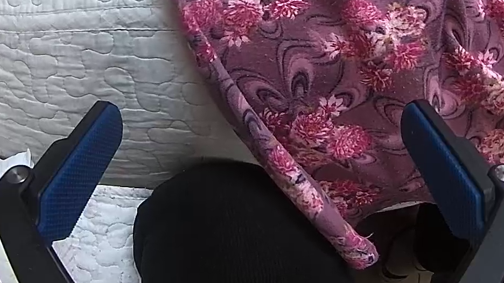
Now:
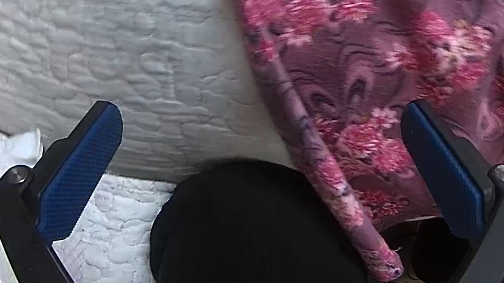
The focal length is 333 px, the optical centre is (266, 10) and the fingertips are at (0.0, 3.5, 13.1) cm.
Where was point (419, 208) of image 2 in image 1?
[391, 194]
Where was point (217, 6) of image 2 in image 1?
[163, 20]
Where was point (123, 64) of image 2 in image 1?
[92, 80]
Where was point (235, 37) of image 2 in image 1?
[181, 45]
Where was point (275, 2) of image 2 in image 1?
[213, 10]
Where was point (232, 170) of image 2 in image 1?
[203, 172]
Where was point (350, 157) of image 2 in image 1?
[306, 147]
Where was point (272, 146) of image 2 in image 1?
[232, 144]
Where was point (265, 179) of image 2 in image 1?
[229, 175]
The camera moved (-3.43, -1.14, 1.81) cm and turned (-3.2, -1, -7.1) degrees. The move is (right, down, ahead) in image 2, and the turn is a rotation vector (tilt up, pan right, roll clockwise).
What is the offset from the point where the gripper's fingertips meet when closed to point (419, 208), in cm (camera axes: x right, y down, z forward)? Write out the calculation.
Same point in image 1: (391, 194)
Lens distortion: too large to triangulate
Depth ≈ 17.5 cm
Right of the camera ≈ 10.1 cm
Down from the camera ≈ 13.2 cm
Offset = (right, down, depth) - fingertips = (10.1, 13.2, 17.5) - (0.0, 3.5, 13.1) = (10.1, 9.7, 4.4) cm
Between the fingers? no
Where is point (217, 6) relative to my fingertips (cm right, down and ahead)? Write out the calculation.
Same point in image 1: (163, 20)
Lens distortion: small
Corrected for the turn = (163, 20) rotated by (3.2, 1, 7.1) degrees = (170, -11)
Shift in x = 170 - 217 = -47 px
Pixels from centre = 170 - 266 = -96 px
Depth = (focal length × move right - pixels from centre × move ahead) / shift = (333 × (-3.43) - (-96) × 1.81) / (-47) = (-1142.19 - (-173.76)) / (-47) = -968.43 / (-47) = 20.6 cm
Right of the camera = (x - centre x) × depth / focal length = (217 - 266) × 20.6 / 333 = -3.0 cm
Down from the camera = (y - centre y) × depth / focal length = (6 - 10) × 20.6 / 333 = -0.2 cm
Offset = (right, down, depth) - fingertips = (-3.0, -0.2, 20.6) - (0.0, 3.5, 13.1) = (-3.0, -3.7, 7.5) cm
Between the fingers? no
